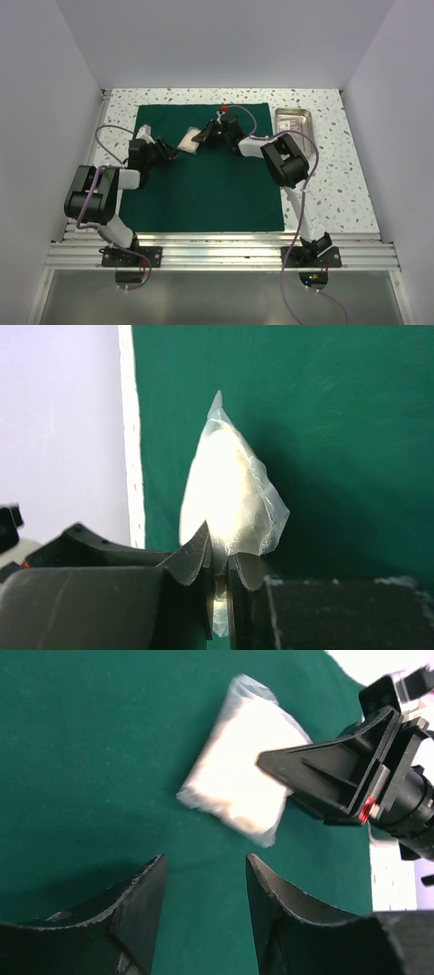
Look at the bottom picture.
42 centimetres — is the packet at <242, 782> closer than that to the camera?
Answer:
Yes.
So how far is the packet at <242, 782> from pixel <338, 695>, in centimetres? Reply in plain English.
Answer:
approx 30.8 centimetres
Need depth of pixel <105, 867> from the camera. Give it in centimetres. Reply in plain English.
Answer:
Looks like 15.0 centimetres.
Determine whether pixel <107, 786> is positioned farther from the camera than pixel <258, 880>.
Answer:
Yes.
